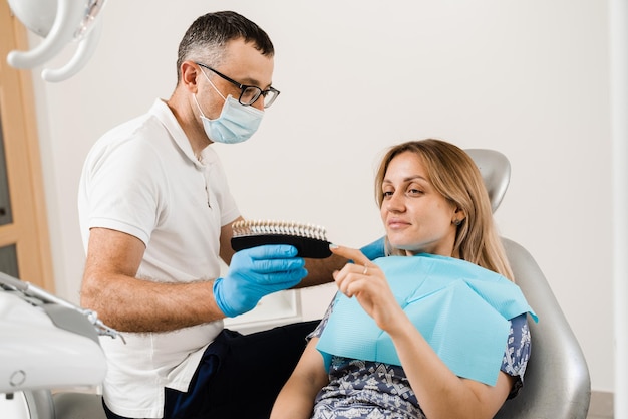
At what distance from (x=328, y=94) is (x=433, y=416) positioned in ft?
6.20

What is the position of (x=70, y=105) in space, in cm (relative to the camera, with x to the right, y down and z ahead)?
(-118, -51, 306)

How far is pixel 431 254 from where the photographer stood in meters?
1.52

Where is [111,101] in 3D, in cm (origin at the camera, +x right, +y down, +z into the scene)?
(-97, -52, 303)

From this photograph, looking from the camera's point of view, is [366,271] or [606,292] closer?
[366,271]

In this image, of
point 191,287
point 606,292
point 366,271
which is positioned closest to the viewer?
point 366,271

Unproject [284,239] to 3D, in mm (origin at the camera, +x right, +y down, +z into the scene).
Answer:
(-56, 57, 1193)

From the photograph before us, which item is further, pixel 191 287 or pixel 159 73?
pixel 159 73

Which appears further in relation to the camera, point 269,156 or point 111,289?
point 269,156

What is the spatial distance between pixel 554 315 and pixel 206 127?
97 cm

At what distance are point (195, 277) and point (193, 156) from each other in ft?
1.01

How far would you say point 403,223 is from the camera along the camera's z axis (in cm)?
144

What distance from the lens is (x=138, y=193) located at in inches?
54.5

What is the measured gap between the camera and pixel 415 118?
2.76 metres

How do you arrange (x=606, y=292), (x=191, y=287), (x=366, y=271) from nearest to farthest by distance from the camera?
(x=366, y=271), (x=191, y=287), (x=606, y=292)

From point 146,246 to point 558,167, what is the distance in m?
1.85

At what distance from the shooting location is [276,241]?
1.20m

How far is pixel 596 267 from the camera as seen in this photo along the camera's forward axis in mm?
2652

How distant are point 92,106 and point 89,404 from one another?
1.95 metres

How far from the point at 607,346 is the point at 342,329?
5.78 ft

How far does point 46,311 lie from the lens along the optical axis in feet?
2.27

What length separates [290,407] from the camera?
1.35 meters

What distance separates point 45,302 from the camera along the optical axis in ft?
2.45
